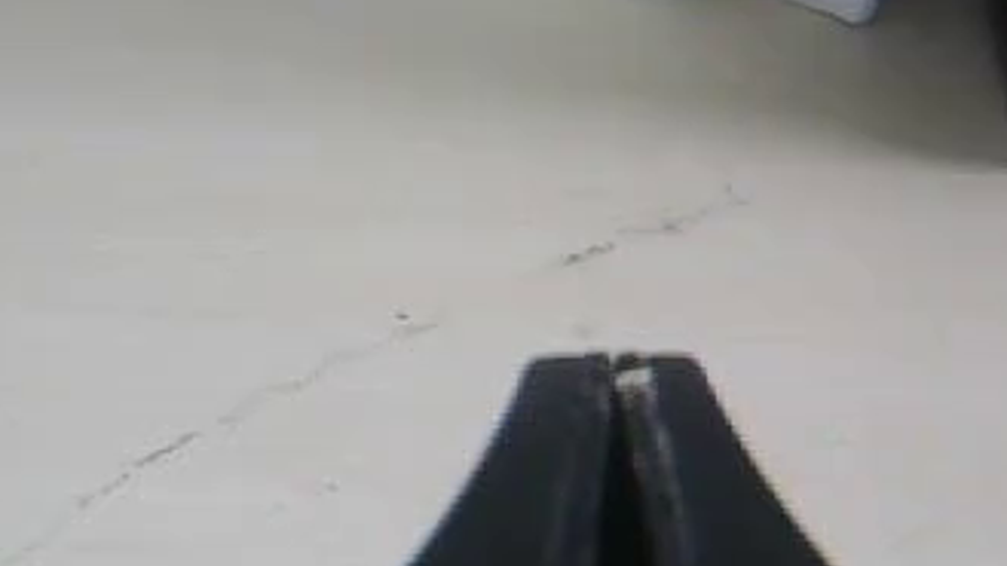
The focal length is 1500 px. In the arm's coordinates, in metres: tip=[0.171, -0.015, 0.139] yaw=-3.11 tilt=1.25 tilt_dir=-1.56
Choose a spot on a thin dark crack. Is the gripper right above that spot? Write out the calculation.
Thin dark crack: pixel (313, 377)
Where the gripper would land: below the picture
Gap right in the picture ≈ -0.058 m
Gap up in the picture ≈ 0.153 m
Picture right, in the arm's axes = (cos(yaw), sin(yaw)) = (cos(-3.11), sin(-3.11)) = (-1.000, -0.032)
Picture up, in the arm's axes = (-sin(yaw), cos(yaw)) = (0.032, -1.000)
Move = gap right × picture right + gap up × picture up = -0.058 × (-1.000, -0.032) + 0.153 × (0.032, -1.000) = (0.063, -0.151) m
Target = tip + move = (0.171, -0.015) + (0.063, -0.151) = (0.234, -0.166) m
Distance to move = √(0.063² + (-0.151)²) = 0.164 m
Lined up (within 0.02 m)? 0.164 ≥ 0.02, so no
